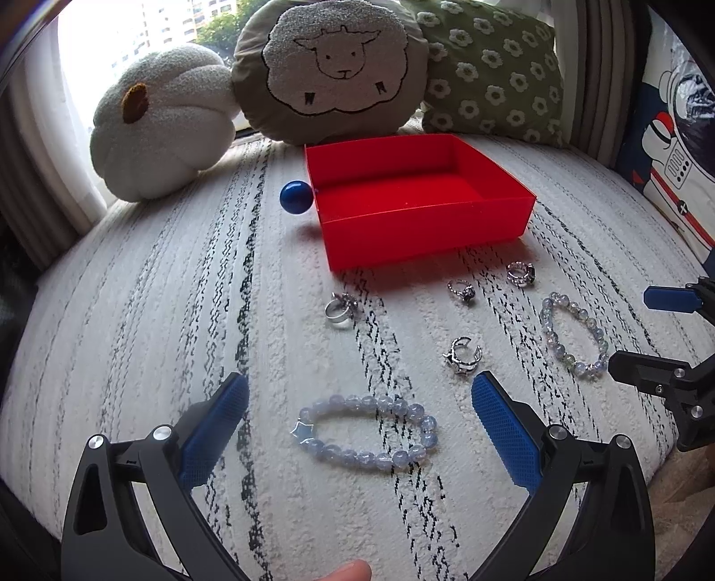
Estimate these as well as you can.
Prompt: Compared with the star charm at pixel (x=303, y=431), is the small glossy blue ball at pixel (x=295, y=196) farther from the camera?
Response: Yes.

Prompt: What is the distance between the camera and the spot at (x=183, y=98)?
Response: Around 29.5 cm.

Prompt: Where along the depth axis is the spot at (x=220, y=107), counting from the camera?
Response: Around 35.2 cm.

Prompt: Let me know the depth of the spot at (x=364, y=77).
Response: Around 34.1 cm.

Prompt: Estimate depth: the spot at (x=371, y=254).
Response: Around 21.7 cm.

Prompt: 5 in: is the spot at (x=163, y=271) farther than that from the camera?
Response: Yes.

